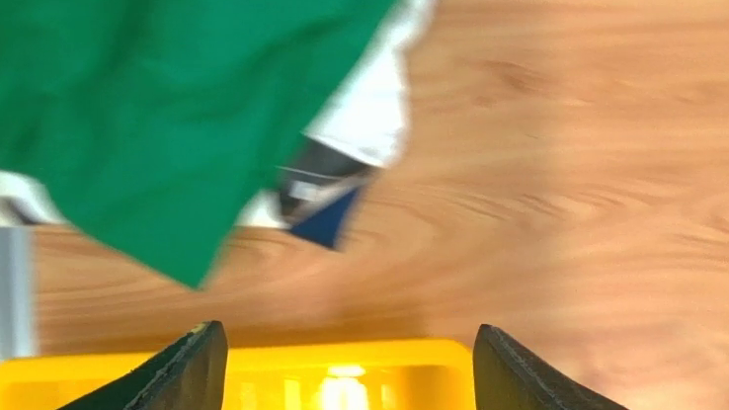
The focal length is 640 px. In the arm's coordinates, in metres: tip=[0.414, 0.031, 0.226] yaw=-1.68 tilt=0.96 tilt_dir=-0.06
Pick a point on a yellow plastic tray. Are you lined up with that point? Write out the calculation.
Yellow plastic tray: at (350, 362)
Where the gripper would land, going straight down: (379, 331)
Gap right in the picture ≈ -0.012 m
Gap up in the picture ≈ -0.014 m
Picture right, in the arm's axes = (cos(yaw), sin(yaw)) = (cos(-1.68), sin(-1.68)) = (-0.109, -0.994)
Picture up, in the arm's axes = (-sin(yaw), cos(yaw)) = (0.994, -0.109)
Move = gap right × picture right + gap up × picture up = -0.012 × (-0.109, -0.994) + (-0.014) × (0.994, -0.109) = (-0.013, 0.013) m
Goal = tip + move = (0.414, 0.031) + (-0.013, 0.013) = (0.401, 0.044) m
Length of the move = √((-0.013)² + 0.013²) = 0.018 m
Lined up (within 0.02 m)? 0.018 < 0.02, so yes
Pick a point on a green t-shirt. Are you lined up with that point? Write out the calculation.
Green t-shirt: at (127, 50)
Where the gripper would land, going straight down: (379, 331)
Gap right in the picture ≈ -0.097 m
Gap up in the picture ≈ 0.111 m
Picture right, in the arm's axes = (cos(yaw), sin(yaw)) = (cos(-1.68), sin(-1.68)) = (-0.109, -0.994)
Picture up, in the arm's axes = (-sin(yaw), cos(yaw)) = (0.994, -0.109)
Move = gap right × picture right + gap up × picture up = -0.097 × (-0.109, -0.994) + 0.111 × (0.994, -0.109) = (0.121, 0.084) m
Goal = tip + move = (0.414, 0.031) + (0.121, 0.084) = (0.535, 0.115) m
Length of the move = √(0.121² + 0.084²) = 0.147 m
Lined up (within 0.02 m)? 0.147 ≥ 0.02, so no
